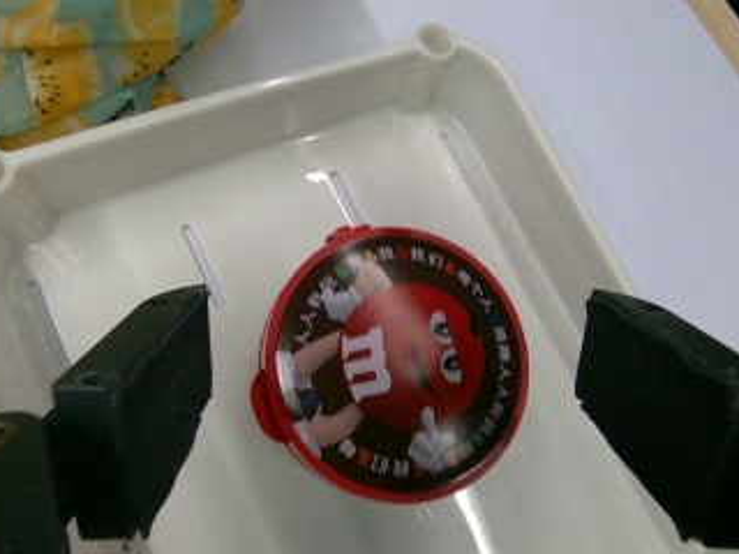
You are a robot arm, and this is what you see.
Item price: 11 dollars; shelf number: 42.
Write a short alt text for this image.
A round red container with a cartoon candy character on its lid sits in a white plastic tray between two black gripper fingers.
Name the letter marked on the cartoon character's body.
A white letter m
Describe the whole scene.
A white plastic tray with narrow slots in its base holds a round, red-rimmed container decorated with a cartoon character. Black gripper fingers reach in from the left and right, and a colourful patterned fabric item lies beyond the tray at the upper left.
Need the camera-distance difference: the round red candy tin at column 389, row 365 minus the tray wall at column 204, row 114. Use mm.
-53 millimetres
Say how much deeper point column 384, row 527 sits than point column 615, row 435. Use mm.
90 millimetres
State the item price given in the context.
11 dollars
